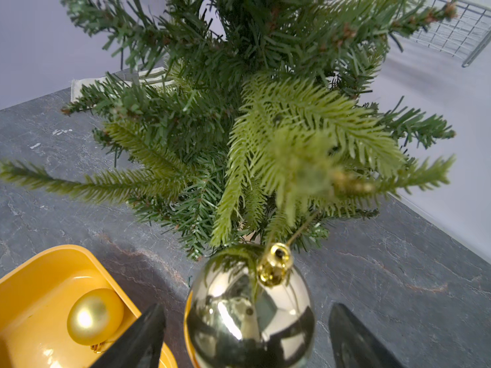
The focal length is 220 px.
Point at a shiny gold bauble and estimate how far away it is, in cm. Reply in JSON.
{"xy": [95, 318], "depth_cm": 25.7}
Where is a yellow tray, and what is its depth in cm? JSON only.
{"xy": [2, 348], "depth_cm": 27.1}
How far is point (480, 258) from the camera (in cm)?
39.8
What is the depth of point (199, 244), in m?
0.162
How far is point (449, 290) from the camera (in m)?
0.359
